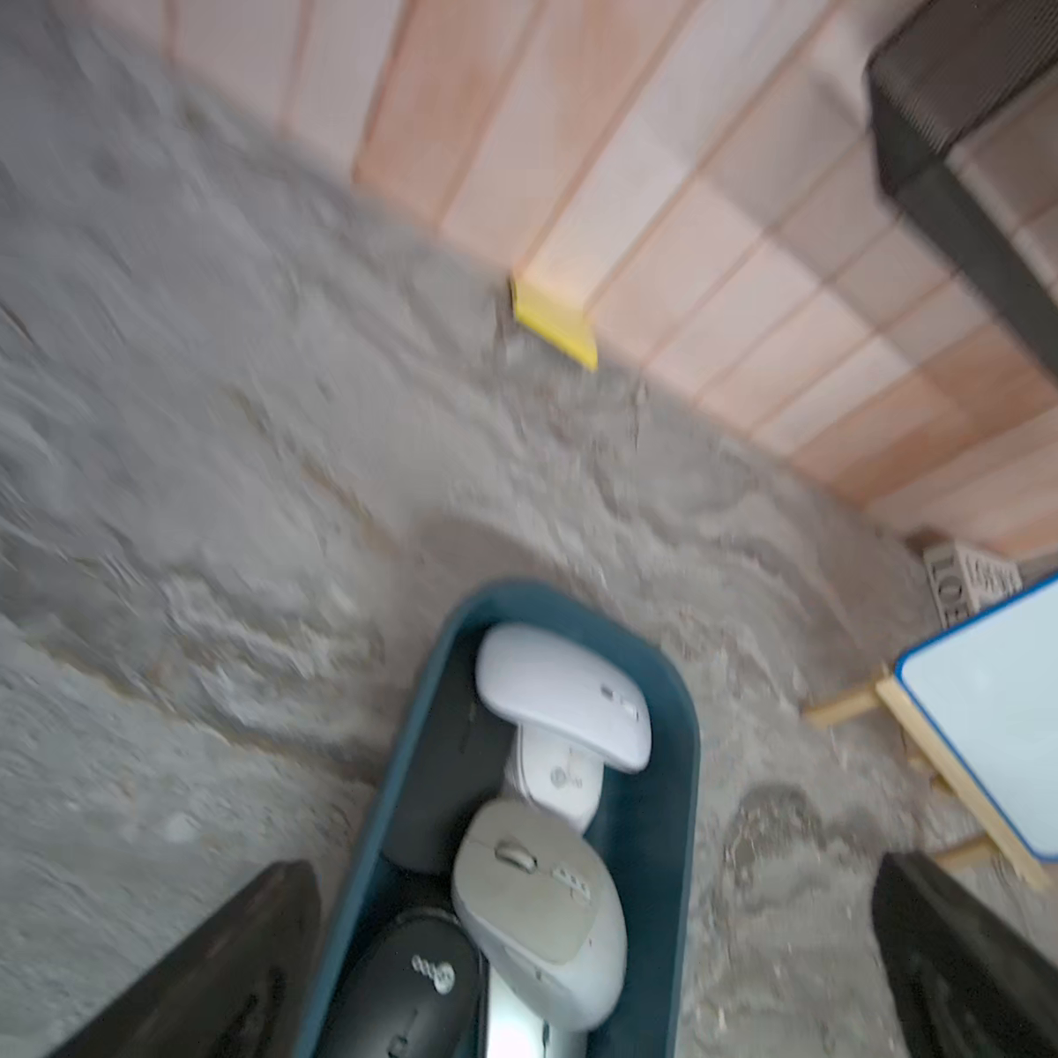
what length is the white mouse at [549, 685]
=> Approximately 10.4 centimeters.
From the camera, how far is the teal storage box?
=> It's roughly 33.8 centimeters from the lens.
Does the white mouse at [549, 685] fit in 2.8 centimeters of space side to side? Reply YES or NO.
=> NO
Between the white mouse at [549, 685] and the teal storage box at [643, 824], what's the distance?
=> About 9.9 centimeters.
